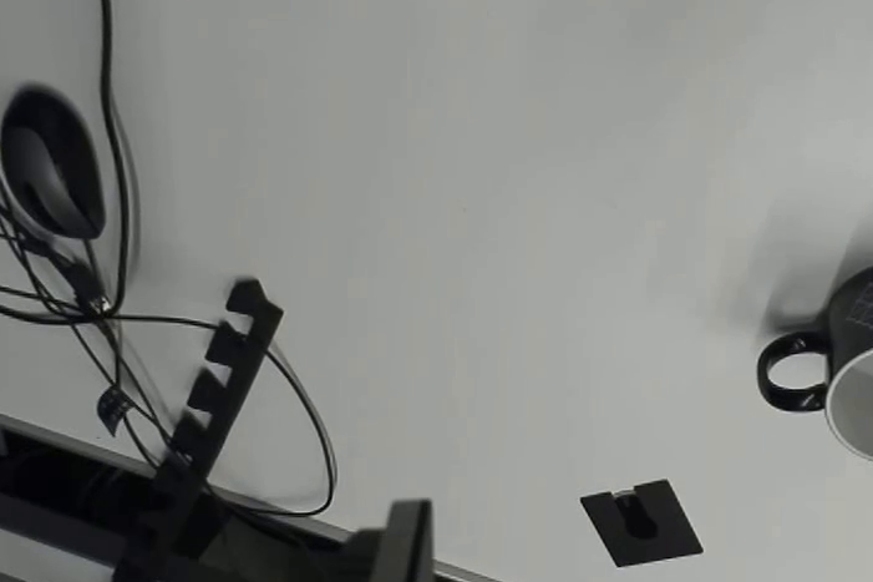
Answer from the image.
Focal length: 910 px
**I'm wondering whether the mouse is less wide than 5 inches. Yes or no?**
yes

